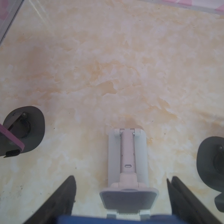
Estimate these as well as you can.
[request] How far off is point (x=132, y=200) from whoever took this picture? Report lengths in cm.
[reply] 14.5 cm
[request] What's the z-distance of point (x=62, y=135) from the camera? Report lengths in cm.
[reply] 24.2 cm
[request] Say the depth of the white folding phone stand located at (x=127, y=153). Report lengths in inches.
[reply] 7.0 in
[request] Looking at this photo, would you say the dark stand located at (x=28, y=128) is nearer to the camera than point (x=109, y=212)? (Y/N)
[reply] N
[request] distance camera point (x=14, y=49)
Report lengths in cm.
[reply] 30.0 cm
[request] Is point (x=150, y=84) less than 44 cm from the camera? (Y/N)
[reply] Y
